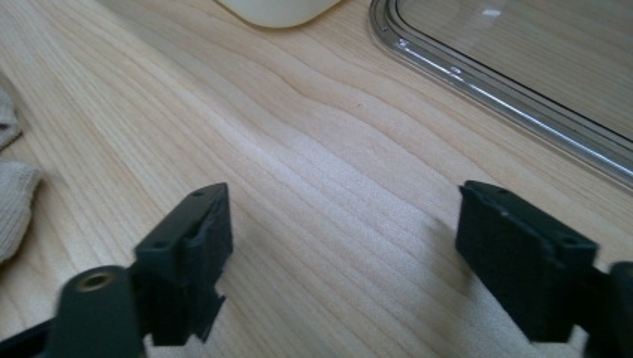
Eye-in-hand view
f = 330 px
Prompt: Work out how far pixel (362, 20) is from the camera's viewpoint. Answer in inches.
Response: 6.2 inches.

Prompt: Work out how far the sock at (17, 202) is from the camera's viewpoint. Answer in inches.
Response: 4.4 inches.

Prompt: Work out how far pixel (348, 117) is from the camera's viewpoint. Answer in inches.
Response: 5.1 inches.

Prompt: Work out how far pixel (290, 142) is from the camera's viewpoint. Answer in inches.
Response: 4.9 inches.

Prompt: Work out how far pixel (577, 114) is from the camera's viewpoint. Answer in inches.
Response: 4.9 inches.

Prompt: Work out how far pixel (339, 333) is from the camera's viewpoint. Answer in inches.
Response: 3.6 inches.

